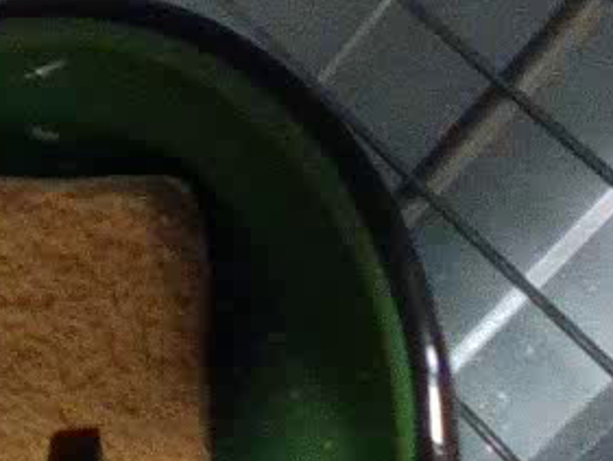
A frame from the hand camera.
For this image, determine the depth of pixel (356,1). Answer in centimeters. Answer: 29.9
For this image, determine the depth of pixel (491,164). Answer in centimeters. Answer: 27.9
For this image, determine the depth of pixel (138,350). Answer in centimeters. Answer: 23.8
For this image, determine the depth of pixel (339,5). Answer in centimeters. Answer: 30.1
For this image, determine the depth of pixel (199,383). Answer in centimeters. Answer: 24.2
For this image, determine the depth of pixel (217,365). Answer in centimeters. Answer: 24.6
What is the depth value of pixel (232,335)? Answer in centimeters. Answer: 24.3
